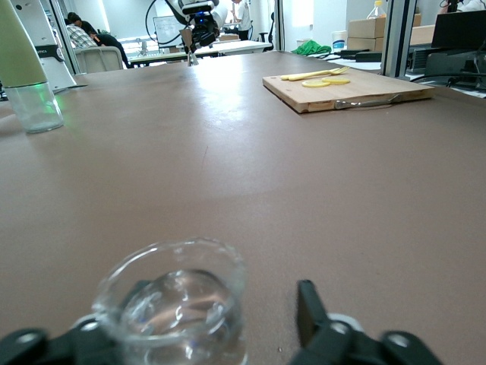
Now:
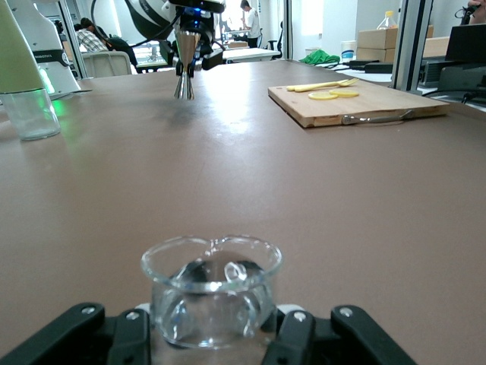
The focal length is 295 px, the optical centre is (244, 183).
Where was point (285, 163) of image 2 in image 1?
[282, 144]
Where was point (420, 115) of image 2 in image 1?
[407, 98]
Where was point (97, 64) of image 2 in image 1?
[88, 59]
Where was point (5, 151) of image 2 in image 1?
[13, 143]
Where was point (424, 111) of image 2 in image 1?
[410, 95]
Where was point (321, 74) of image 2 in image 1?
[313, 64]
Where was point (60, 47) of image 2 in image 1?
[54, 42]
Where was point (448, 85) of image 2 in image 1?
[434, 71]
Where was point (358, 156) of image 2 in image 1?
[349, 136]
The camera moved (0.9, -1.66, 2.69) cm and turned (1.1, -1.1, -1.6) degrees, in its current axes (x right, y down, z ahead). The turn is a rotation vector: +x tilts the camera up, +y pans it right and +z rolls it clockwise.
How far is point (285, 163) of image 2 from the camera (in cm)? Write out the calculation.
Match in image 1: (282, 144)
Lens distortion: small
Without the rotation = (282, 144) rotated by (-1.1, 1.1, 1.6) degrees = (289, 151)
Parallax in y = 151 − 163 = -12 px
Pixels from centre = 151 − 183 = -32 px
Depth = (focal length × move down − pixels from centre × move ahead) / parallax = (295 × (-1.66) − (-32) × 2.69) / (-12) = (-489.7 − (-86.08)) / (-12) = -403.62 / (-12) = 33.6 cm
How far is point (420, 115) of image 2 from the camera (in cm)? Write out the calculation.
Match in image 1: (407, 98)
Lens distortion: small
Without the rotation = (407, 98) rotated by (-1.1, 1.1, 1.6) degrees = (416, 108)
Parallax in y = 108 − 115 = -7 px, too small to triangulate
Depth by eye ≈ 46.3 cm
